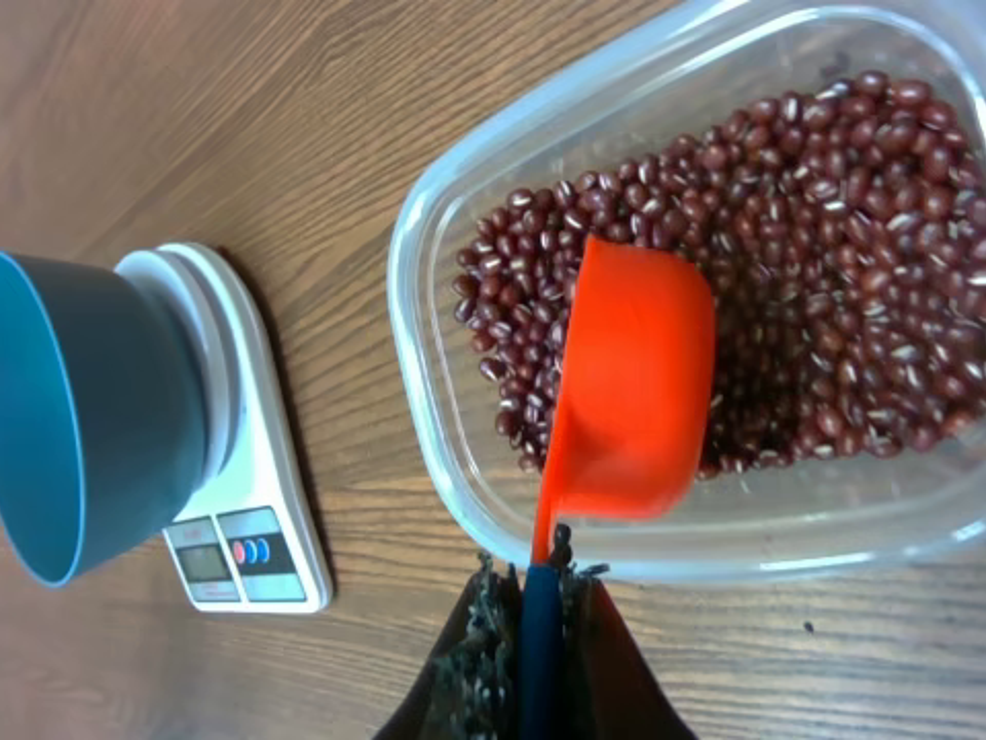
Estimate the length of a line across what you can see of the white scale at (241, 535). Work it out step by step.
Actual size ≈ 21.3 cm
Edge pixels: (166, 246), (262, 612)
Size in the image = √((262 − 166)² + (612 − 246)²) = 378 px
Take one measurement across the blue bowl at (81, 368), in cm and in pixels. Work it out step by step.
Actual size ≈ 13.8 cm
Edge pixels: (67, 263), (106, 557)
Size in the image = √((106 − 67)² + (557 − 263)²) = 297 px
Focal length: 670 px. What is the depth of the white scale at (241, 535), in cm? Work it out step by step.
Depth = focal length × actual size ÷ size in the image = 670 × 21.3 ÷ 378 = 37.8 cm
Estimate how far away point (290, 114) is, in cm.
33.6
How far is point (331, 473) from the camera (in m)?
0.350
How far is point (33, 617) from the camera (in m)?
0.715
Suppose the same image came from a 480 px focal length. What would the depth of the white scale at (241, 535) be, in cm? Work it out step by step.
Depth = focal length × actual size ÷ size in the image = 480 × 21.3 ÷ 378 = 27.0 cm
